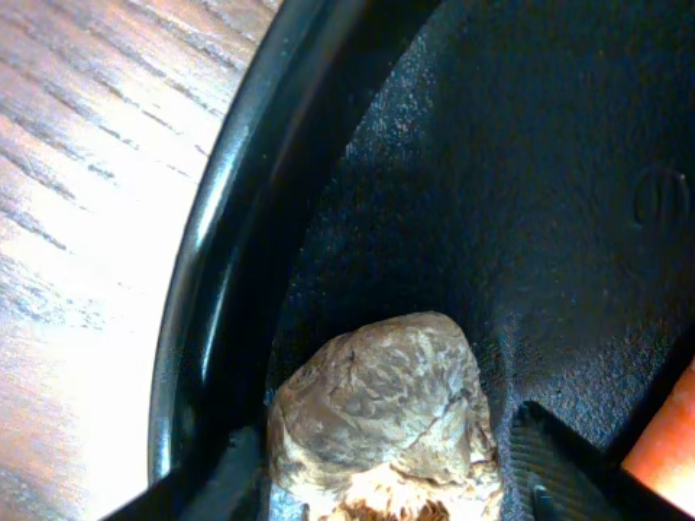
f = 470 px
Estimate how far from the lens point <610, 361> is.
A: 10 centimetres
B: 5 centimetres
A: 10 centimetres

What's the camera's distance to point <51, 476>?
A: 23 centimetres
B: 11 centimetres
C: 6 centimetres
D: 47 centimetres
B: 11 centimetres

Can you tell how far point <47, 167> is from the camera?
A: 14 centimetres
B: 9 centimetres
B: 9 centimetres

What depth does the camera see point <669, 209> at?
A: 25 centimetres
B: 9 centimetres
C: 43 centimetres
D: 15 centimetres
B: 9 centimetres

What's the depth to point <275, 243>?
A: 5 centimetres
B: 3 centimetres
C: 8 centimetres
C: 8 centimetres

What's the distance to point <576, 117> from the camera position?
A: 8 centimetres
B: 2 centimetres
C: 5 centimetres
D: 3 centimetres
A: 8 centimetres

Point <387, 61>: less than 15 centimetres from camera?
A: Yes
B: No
A: Yes

